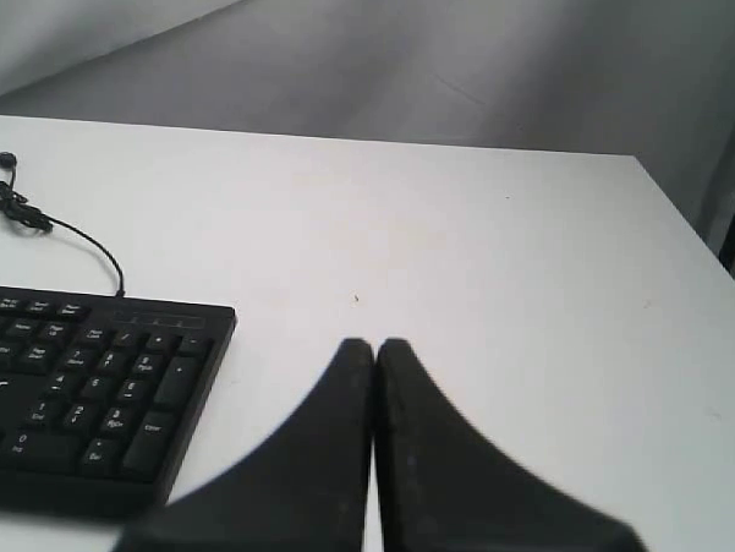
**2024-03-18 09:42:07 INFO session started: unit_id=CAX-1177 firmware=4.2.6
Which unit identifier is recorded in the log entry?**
The unit identifier recorded in the log entry is CAX-1177.

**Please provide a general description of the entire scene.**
A white tabletop stands in front of a plain grey background. Part of a black keyboard with a black cable is visible on the left, and the remainder of the surface is mostly bare. Two dark gripper fingers extend into view from the bottom edge.

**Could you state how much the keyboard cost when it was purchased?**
The purchase price of the keyboard cannot be determined from the photograph.

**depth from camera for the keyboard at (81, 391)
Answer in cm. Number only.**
32.1

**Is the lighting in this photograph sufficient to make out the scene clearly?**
Yes, the scene is brightly lit and its main contents can be made out clearly.

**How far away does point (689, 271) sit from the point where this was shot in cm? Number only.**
49.8

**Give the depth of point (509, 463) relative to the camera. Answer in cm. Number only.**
7.3

